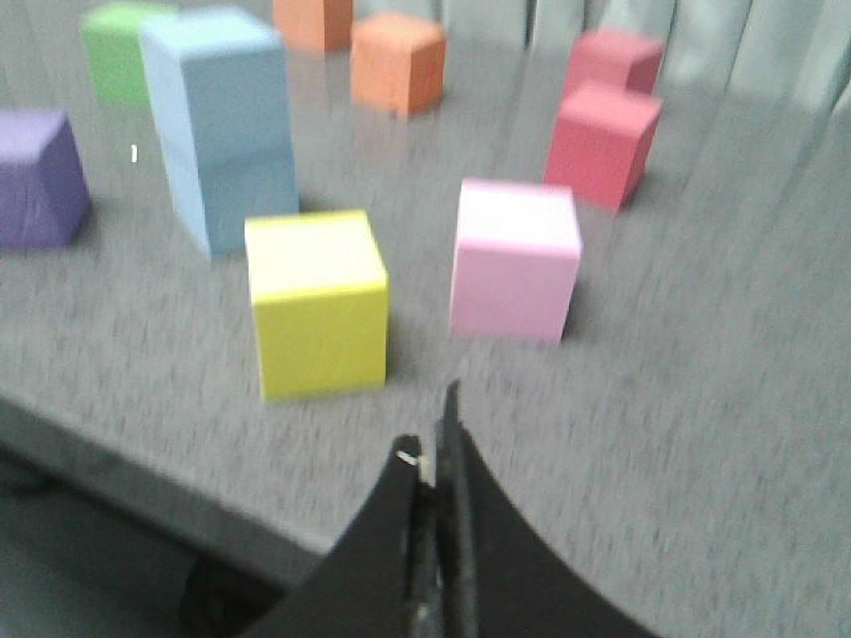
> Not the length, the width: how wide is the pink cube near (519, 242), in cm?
roughly 6.2 cm
